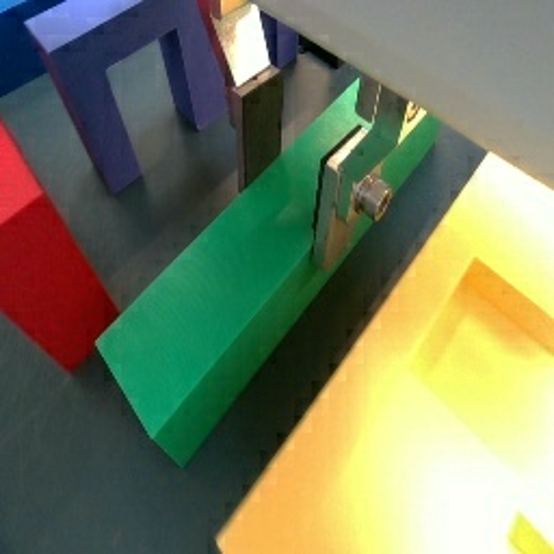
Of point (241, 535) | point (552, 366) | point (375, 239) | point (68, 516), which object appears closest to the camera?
point (241, 535)

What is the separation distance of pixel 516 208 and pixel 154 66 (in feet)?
0.812

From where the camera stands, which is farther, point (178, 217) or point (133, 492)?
point (178, 217)

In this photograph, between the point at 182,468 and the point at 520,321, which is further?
the point at 182,468

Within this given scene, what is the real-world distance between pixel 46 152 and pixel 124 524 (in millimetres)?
187

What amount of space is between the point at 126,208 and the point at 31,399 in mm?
88

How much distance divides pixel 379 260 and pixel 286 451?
0.362 feet

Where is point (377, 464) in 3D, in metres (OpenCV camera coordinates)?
(0.027, 0.035, 0.084)

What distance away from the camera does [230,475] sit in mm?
135

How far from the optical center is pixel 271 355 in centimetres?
15.5

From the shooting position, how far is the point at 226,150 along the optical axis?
0.704 ft

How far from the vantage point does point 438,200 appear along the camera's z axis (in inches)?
7.47

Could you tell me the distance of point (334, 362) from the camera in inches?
6.00

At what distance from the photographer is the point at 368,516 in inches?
3.11

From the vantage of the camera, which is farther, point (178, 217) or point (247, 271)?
point (178, 217)

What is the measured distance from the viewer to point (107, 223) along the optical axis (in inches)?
7.60

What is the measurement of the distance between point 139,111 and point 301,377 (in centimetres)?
18.1

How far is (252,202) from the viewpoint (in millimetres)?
143

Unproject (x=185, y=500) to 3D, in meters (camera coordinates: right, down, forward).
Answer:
(-0.033, 0.065, 0.131)

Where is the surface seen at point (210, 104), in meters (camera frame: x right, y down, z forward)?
(-0.039, -0.085, 0.220)

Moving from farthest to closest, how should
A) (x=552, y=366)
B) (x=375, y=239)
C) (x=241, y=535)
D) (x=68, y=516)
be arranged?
(x=375, y=239) → (x=68, y=516) → (x=552, y=366) → (x=241, y=535)

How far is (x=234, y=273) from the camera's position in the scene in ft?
0.422

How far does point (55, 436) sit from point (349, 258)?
0.149m
